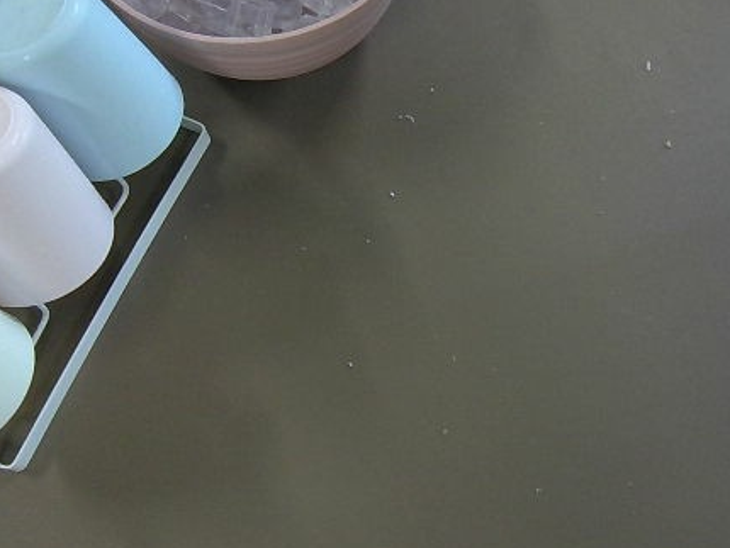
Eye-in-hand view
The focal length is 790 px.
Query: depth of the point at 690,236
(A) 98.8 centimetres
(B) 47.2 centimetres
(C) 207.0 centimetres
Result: (B) 47.2 centimetres
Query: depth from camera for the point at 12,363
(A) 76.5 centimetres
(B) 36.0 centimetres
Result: (B) 36.0 centimetres
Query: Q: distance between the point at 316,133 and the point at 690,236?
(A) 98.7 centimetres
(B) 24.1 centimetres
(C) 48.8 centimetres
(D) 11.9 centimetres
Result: (B) 24.1 centimetres
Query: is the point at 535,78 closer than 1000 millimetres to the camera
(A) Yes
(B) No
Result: (A) Yes
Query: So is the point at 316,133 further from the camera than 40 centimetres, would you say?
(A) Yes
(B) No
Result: (A) Yes
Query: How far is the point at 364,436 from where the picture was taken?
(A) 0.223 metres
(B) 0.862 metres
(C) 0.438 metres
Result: (C) 0.438 metres
